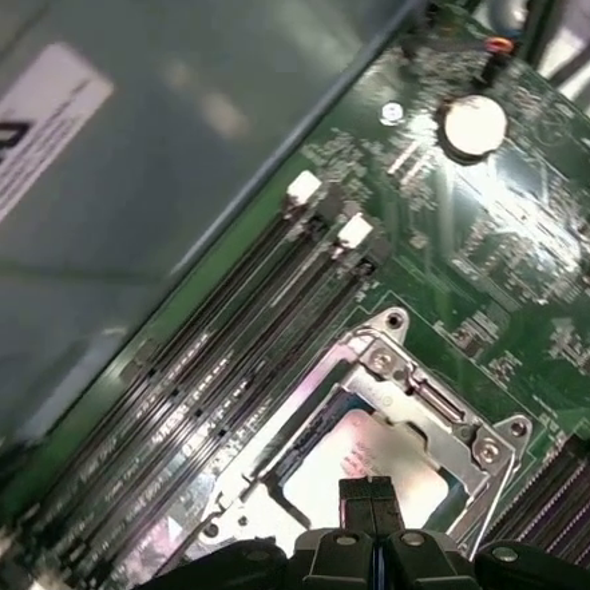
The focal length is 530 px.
A grasp on the coin battery at (474, 125) requires a jaw opening of about 0.023 m.
The distance between the camera and the cpu at (353, 448) comes out to 0.171 m.
